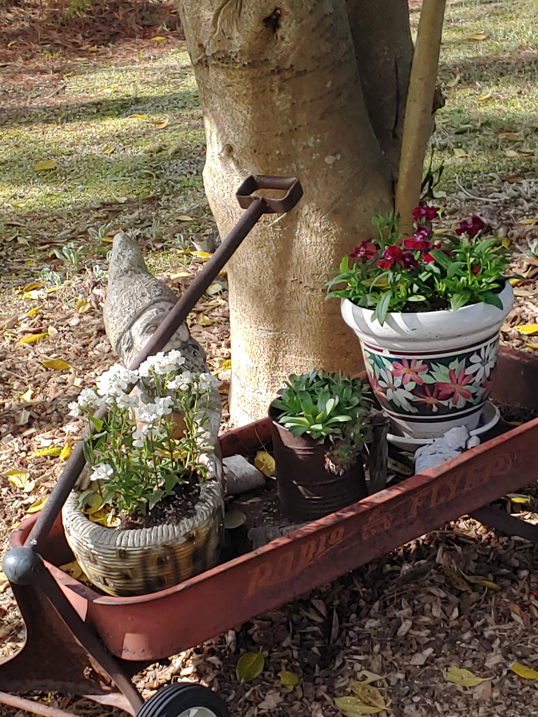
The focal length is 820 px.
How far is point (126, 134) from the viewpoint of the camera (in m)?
6.37

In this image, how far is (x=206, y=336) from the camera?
3760 mm

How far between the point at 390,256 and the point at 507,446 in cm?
61

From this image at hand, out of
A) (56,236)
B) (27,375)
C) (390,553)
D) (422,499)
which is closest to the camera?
(422,499)

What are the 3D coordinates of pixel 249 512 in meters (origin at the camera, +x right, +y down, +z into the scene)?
(-0.06, 0.45, 2.38)

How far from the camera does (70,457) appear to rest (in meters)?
1.99

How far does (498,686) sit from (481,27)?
6850 mm

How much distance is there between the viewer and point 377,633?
2.23 metres

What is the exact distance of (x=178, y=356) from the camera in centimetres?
206

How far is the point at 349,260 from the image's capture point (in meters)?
2.72

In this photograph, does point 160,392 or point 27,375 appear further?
point 27,375

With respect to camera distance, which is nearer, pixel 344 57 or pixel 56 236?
pixel 344 57

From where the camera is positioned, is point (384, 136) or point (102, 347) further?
point (102, 347)

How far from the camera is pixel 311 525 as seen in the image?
6.28 ft

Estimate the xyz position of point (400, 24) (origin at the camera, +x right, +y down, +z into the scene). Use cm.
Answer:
(45, -116, 284)

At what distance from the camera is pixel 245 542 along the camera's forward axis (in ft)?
7.45

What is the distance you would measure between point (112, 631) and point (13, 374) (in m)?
2.04

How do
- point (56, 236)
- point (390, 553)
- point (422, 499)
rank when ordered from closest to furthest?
point (422, 499)
point (390, 553)
point (56, 236)

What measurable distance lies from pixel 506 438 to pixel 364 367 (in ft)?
2.95

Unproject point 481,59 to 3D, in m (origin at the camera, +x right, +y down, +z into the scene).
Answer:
(1.73, -2.43, 6.68)

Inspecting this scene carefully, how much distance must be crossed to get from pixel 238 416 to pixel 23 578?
5.10ft

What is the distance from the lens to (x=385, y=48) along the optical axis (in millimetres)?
2832

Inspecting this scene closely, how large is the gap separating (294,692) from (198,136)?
472cm
